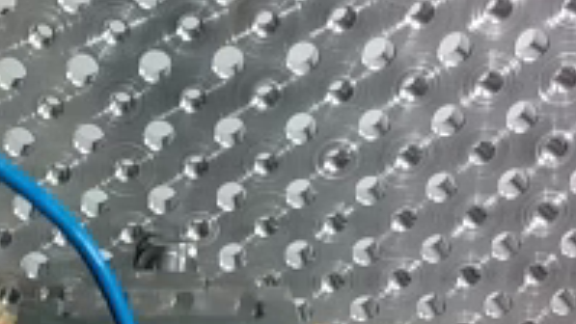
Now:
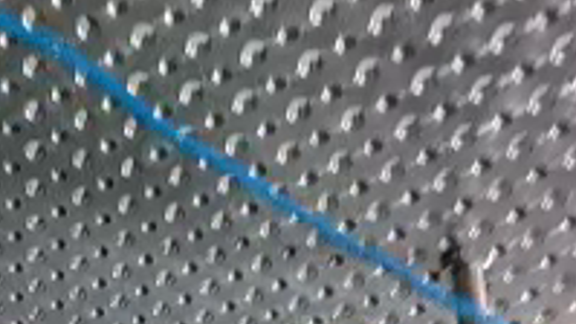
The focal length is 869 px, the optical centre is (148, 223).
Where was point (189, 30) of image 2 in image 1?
out of view
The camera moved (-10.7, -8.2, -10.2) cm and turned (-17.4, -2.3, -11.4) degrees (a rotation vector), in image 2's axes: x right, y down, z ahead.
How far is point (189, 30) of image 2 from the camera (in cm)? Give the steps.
Same point in image 1: out of view, so can't triangulate
Depth by eye ≈ 30.6 cm
